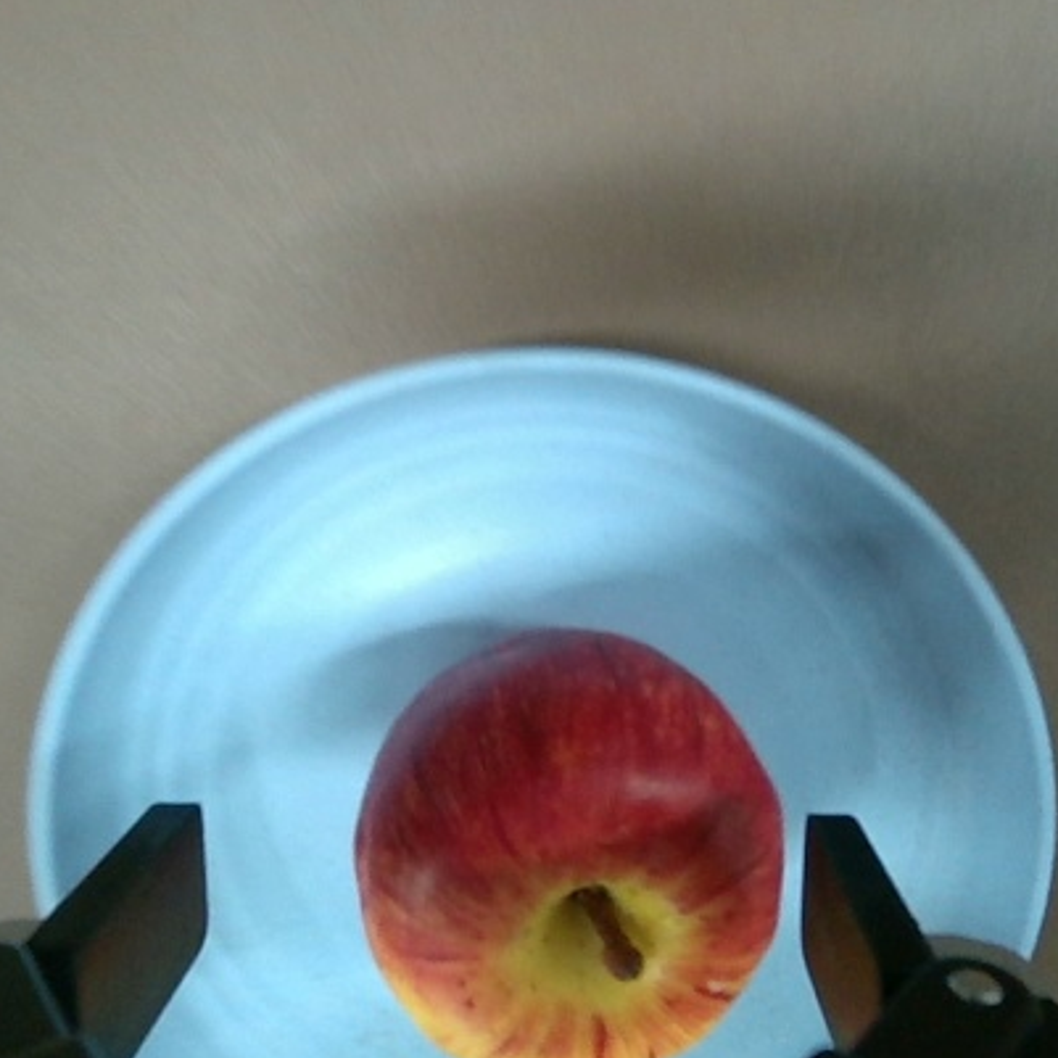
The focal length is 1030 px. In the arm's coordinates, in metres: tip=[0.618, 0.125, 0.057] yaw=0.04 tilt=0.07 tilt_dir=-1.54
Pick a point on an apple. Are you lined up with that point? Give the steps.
Apple: pixel (571, 832)
Spot straight below the gripper: (506, 872)
Gap right in the picture ≈ 0.011 m
Gap up in the picture ≈ 0.013 m
Picture right, in the arm's axes = (cos(yaw), sin(yaw)) = (cos(0.04), sin(0.04)) = (0.999, 0.040)
Picture up, in the arm's axes = (-sin(yaw), cos(yaw)) = (-0.040, 0.999)
Move = gap right · picture right + gap up · picture up = 0.011 · (0.999, 0.040) + 0.013 · (-0.040, 0.999) = (0.010, 0.013) m
Goal = tip + move = (0.618, 0.125) + (0.010, 0.013) = (0.628, 0.138) m
Distance to move = √(0.010² + 0.013²) = 0.016 m
Lined up (within 0.02 m)? 0.016 < 0.02, so yes
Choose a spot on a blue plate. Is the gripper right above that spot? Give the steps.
Blue plate: pixel (436, 507)
Spot straight below the gripper: (506, 872)
Gap right in the picture ≈ -0.015 m
Gap up in the picture ≈ 0.051 m
Picture right, in the arm's axes = (cos(yaw), sin(yaw)) = (cos(0.04), sin(0.04)) = (0.999, 0.040)
Picture up, in the arm's axes = (-sin(yaw), cos(yaw)) = (-0.040, 0.999)
Move = gap right · picture right + gap up · picture up = -0.015 · (0.999, 0.040) + 0.051 · (-0.040, 0.999) = (-0.017, 0.050) m
Goal = tip + move = (0.618, 0.125) + (-0.017, 0.050) = (0.601, 0.175) m
Distance to move = √((-0.017)² + 0.050²) = 0.053 m
Lined up (within 0.02 m)? 0.053 ≥ 0.02, so no
